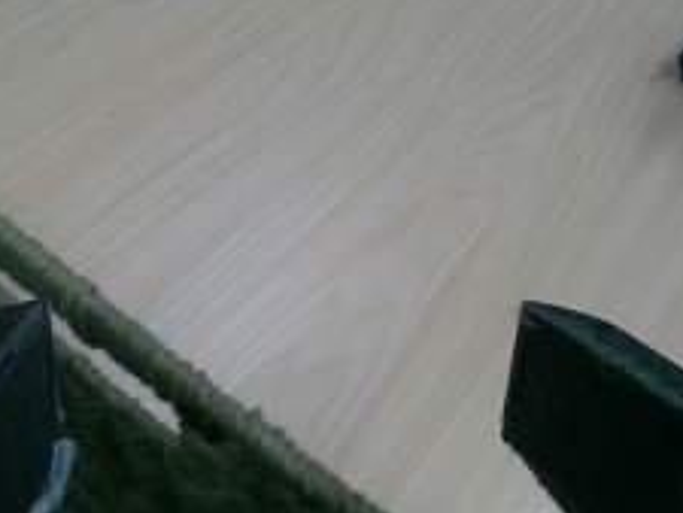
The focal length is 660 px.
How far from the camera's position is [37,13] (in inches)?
15.62

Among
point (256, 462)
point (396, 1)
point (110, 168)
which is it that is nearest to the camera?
point (256, 462)

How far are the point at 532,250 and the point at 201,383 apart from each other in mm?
247

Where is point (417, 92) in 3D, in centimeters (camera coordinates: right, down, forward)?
(4.2, -9.7, 41.2)

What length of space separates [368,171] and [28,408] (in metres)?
0.292

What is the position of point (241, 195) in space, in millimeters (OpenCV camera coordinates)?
(-51, -30, 332)

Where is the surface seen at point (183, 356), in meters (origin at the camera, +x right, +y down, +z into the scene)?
(-0.066, 0.042, 0.269)

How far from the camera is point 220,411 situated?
13.2 cm

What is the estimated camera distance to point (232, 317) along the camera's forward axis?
286mm

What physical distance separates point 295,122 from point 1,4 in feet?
0.681

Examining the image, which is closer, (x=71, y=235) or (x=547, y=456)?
(x=547, y=456)

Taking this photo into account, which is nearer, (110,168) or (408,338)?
(408,338)

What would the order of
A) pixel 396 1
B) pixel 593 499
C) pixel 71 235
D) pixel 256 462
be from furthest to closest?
pixel 396 1 → pixel 71 235 → pixel 256 462 → pixel 593 499

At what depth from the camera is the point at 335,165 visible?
359 mm

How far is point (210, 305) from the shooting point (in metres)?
0.287

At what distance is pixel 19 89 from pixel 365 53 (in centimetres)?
21.0

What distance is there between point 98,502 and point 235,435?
121 mm

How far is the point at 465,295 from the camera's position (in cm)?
32.1

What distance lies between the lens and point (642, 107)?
0.444 metres

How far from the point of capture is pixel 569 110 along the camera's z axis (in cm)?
42.7

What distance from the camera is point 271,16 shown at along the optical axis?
1.432 feet

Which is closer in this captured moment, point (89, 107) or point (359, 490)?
point (359, 490)

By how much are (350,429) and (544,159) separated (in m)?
0.208
